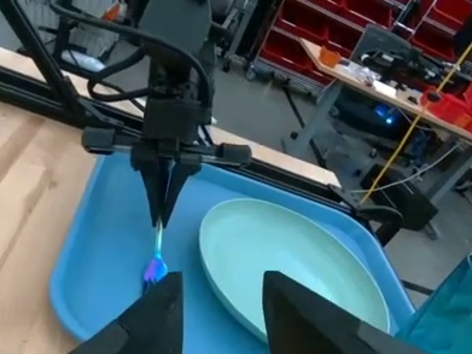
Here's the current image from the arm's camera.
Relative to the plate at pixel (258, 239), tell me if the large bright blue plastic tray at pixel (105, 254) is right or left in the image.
left
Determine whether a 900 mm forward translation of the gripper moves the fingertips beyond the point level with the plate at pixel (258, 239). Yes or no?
yes
